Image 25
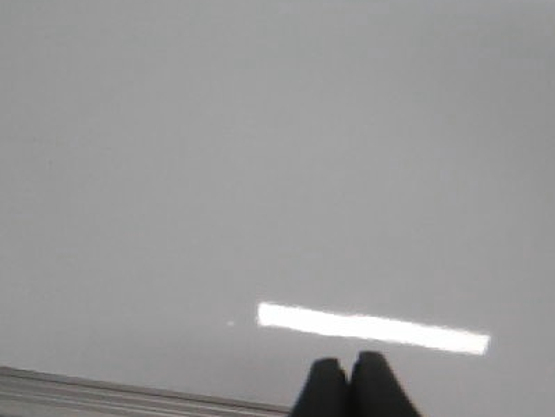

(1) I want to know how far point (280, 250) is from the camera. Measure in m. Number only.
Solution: 0.277
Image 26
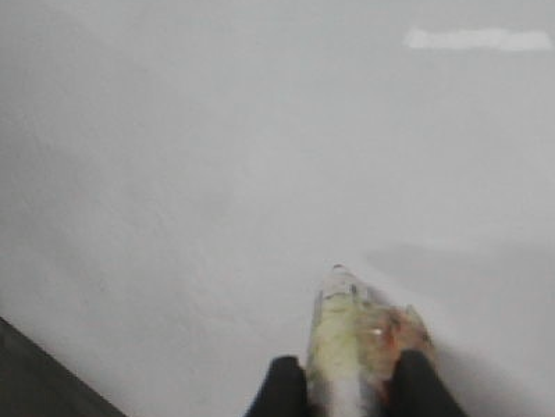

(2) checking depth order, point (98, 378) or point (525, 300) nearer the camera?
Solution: point (525, 300)
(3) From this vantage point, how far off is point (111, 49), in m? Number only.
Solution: 0.316
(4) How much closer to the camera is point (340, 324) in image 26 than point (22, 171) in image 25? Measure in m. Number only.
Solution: 0.158
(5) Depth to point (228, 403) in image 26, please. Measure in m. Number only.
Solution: 0.299
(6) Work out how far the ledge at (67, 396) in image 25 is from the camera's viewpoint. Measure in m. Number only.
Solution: 0.266
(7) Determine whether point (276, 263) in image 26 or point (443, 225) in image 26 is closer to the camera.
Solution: point (443, 225) in image 26
